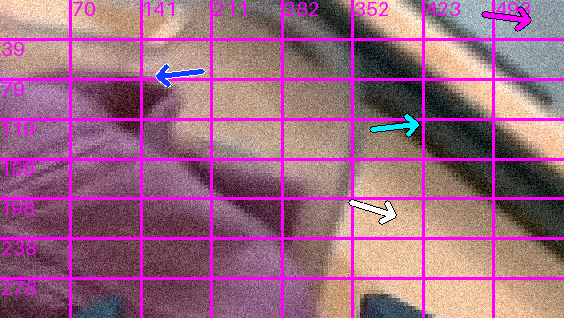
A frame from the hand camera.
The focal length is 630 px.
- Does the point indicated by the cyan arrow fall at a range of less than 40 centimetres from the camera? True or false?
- true
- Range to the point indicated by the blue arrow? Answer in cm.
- 25.6 centimetres
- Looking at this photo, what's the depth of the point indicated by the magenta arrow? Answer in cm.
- 29.5 centimetres
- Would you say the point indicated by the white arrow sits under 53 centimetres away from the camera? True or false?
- true
